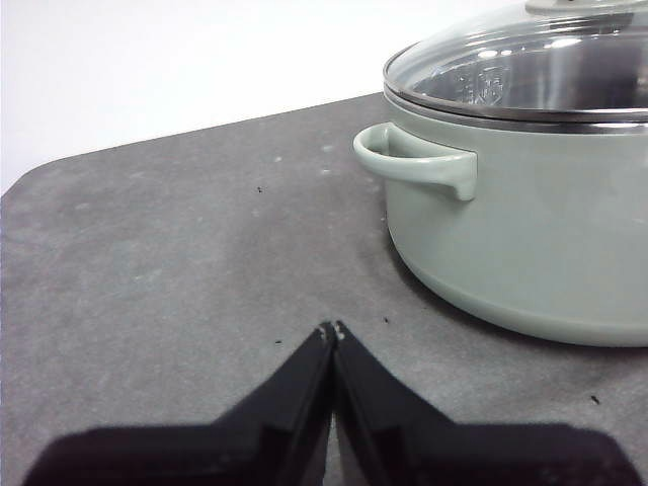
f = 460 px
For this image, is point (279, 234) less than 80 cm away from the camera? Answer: Yes.
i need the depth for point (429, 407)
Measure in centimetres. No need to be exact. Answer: 9
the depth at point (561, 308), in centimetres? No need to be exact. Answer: 24
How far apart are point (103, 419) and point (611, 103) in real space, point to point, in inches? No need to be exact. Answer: 16
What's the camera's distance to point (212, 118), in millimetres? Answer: 744
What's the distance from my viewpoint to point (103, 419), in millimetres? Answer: 276
